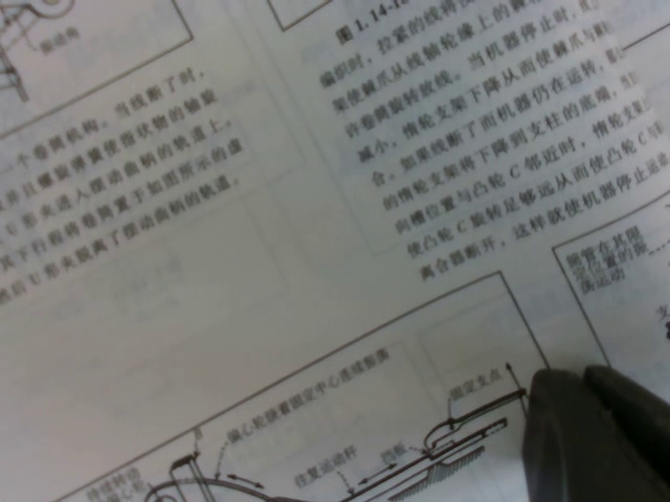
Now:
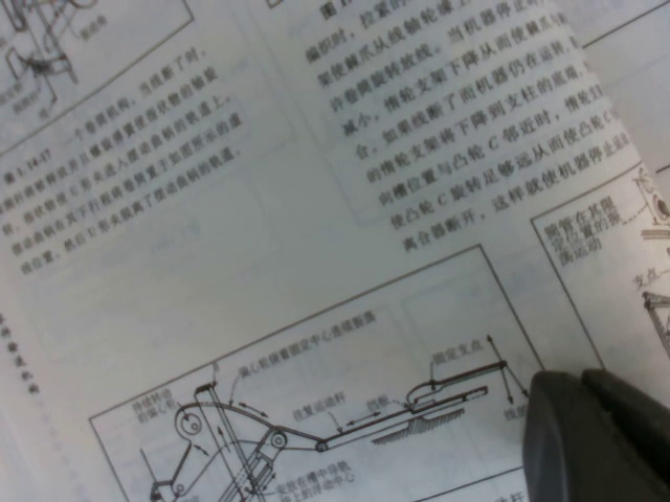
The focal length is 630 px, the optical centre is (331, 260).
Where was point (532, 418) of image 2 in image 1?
on the gripper
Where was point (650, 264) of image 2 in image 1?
out of view
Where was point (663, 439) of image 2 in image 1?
on the gripper
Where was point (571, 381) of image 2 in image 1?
on the gripper
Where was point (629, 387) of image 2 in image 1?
on the gripper
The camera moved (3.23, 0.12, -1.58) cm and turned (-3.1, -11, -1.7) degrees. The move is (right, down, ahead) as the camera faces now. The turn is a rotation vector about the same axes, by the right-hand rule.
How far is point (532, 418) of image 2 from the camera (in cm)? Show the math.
Match in image 1: it moves with the camera, so can't triangulate
Depth by eye ≈ 10.9 cm
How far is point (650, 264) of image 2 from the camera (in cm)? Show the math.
Match in image 1: out of view, so can't triangulate
Depth by eye ≈ 10.8 cm
